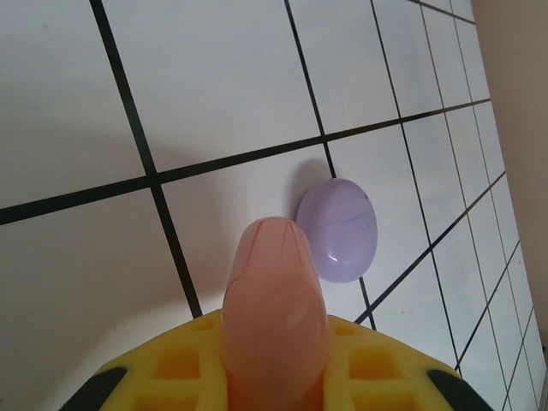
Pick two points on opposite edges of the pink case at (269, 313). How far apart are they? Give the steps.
Real size ≈ 2.1 cm
Endpoints: (221, 313), (326, 313)
Size in pixels = 326 - 221 = 105 px
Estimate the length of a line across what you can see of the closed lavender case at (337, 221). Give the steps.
Real size ≈ 4.7 cm
Endpoints: (322, 183), (359, 277)
Size in pixels = √((359 - 322)² + (277 - 183)²) = 101 px
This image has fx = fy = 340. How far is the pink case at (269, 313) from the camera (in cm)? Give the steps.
Distance = focal length × real size / size in pixels = 340 × 2.1 / 105 = 6.8 cm
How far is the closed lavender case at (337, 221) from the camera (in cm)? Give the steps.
Distance = focal length × real size / size in pixels = 340 × 4.7 / 101 = 15.8 cm
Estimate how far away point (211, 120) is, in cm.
13.2
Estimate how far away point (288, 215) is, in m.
0.156
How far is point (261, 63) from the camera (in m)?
0.155
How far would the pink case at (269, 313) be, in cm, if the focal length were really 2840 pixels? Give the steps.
Distance = focal length × real size / size in pixels = 2840 × 2.1 / 105 = 56.8 cm
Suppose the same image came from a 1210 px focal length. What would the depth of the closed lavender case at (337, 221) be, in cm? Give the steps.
Distance = focal length × real size / size in pixels = 1210 × 4.7 / 101 = 56.3 cm
